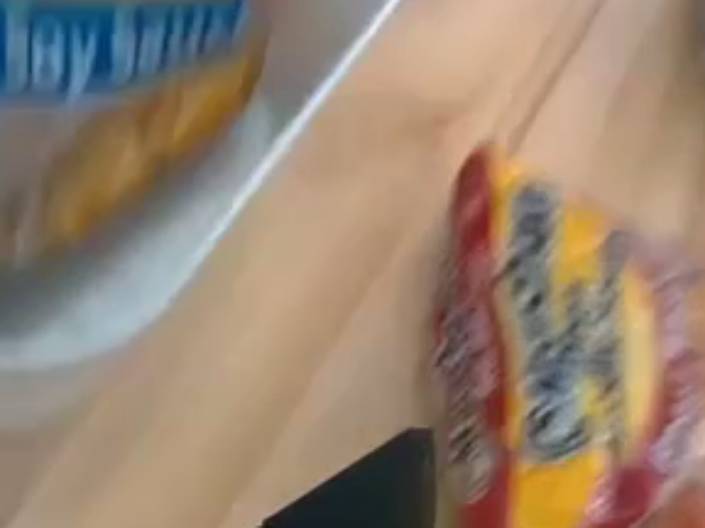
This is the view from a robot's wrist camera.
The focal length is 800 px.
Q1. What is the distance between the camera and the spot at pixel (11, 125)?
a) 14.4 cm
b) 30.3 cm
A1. a) 14.4 cm

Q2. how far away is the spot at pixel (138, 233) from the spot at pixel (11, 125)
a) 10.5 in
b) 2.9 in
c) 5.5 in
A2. b) 2.9 in

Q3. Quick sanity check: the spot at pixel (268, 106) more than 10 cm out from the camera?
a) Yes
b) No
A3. a) Yes

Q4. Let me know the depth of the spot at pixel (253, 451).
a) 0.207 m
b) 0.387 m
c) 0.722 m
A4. a) 0.207 m

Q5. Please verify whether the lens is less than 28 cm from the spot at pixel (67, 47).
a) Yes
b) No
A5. a) Yes

